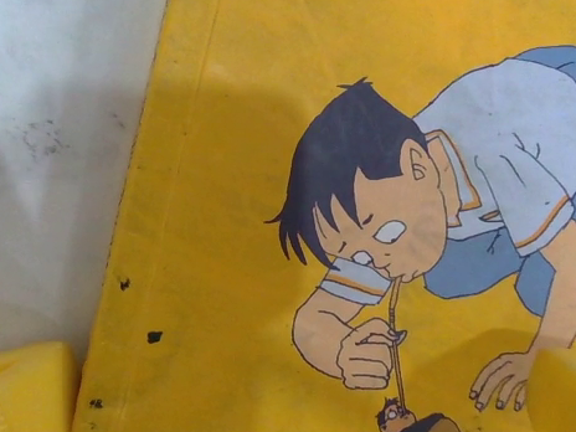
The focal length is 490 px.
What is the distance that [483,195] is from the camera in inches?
3.94

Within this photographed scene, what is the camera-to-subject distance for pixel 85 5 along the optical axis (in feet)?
0.272

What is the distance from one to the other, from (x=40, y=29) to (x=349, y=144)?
0.057 metres

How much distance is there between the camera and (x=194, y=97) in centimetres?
8.7

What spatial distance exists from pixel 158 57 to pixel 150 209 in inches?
1.05

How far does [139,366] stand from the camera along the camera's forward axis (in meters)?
0.088

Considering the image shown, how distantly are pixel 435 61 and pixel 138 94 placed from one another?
5.9 cm

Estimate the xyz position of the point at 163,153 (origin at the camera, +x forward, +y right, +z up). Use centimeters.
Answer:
(8.6, -2.2, 1.1)

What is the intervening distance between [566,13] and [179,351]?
0.105m

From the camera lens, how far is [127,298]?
0.087 metres

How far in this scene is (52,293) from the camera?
89 mm

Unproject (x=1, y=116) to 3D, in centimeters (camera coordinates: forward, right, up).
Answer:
(7.8, -4.6, 1.6)

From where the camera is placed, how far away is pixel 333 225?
94mm

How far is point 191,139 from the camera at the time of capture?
8.7 centimetres

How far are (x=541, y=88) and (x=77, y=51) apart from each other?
0.092 meters

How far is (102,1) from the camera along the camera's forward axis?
85 mm

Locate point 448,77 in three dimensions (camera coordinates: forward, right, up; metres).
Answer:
(0.098, 0.033, 0.028)

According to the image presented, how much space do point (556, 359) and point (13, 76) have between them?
4.08 inches
